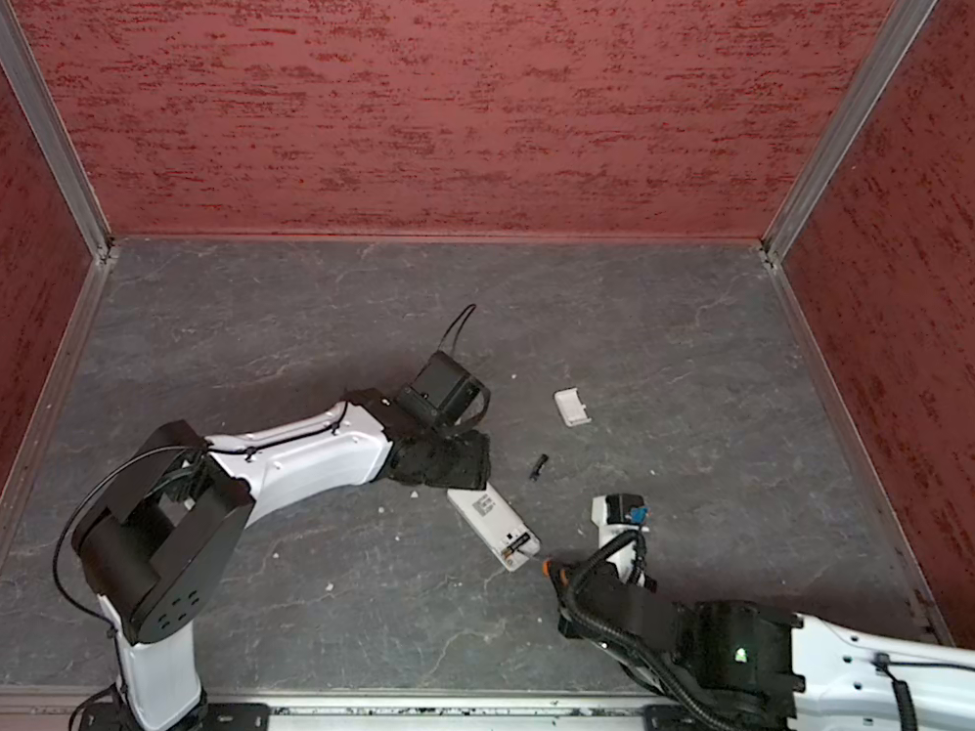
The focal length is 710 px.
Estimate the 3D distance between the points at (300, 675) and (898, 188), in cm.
100.7
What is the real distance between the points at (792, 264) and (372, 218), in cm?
75.0
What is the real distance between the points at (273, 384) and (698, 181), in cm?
76.8
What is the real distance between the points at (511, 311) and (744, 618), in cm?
62.9
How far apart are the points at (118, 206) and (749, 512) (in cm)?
108.9
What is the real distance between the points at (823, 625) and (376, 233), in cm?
90.4
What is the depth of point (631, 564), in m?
0.694
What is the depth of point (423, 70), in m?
1.014
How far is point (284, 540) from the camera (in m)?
0.898
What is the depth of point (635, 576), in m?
0.687
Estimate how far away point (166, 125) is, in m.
1.096
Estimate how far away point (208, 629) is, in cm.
83.0
